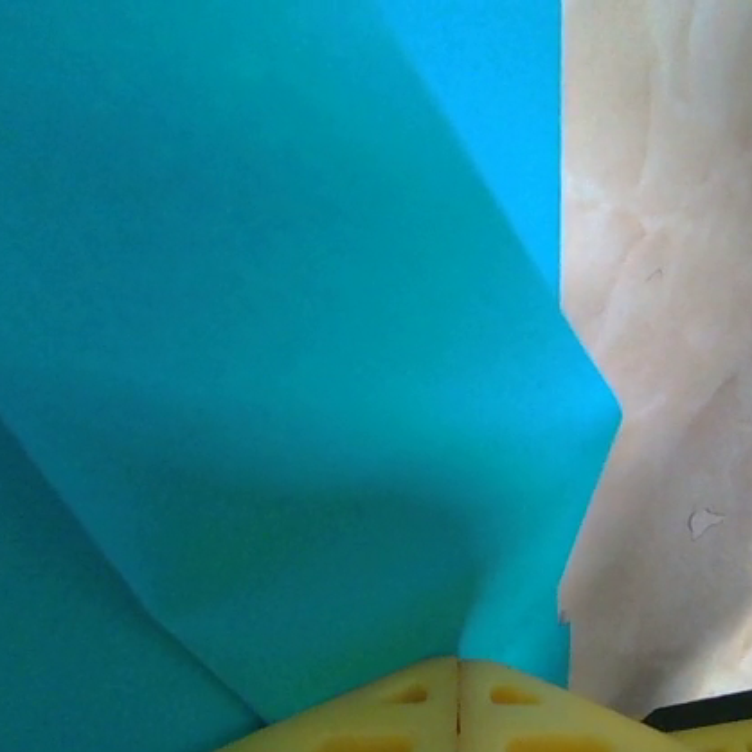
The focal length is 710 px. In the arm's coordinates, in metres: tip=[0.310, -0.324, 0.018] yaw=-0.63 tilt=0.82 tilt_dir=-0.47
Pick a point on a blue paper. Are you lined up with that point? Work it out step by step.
Blue paper: pixel (218, 247)
Spot straight below the gripper: (451, 691)
Offset right in the image ≈ -0.028 m
Offset up in the image ≈ 0.059 m
Image right, in the arm's axes = (cos(yaw), sin(yaw)) = (cos(-0.63), sin(-0.63)) = (0.808, -0.589)
Image up, in the arm's axes = (-sin(yaw), cos(yaw)) = (0.589, 0.808)
Move = offset right × image right + offset up × image up = -0.028 × (0.808, -0.589) + 0.059 × (0.589, 0.808) = (0.012, 0.064) m
New position = tip + move = (0.310, -0.324) + (0.012, 0.064) = (0.322, -0.260) m
Length of the move = √(0.012² + 0.064²) = 0.065 m
Lined up (within 0.02 m)? 0.065 ≥ 0.02, so no
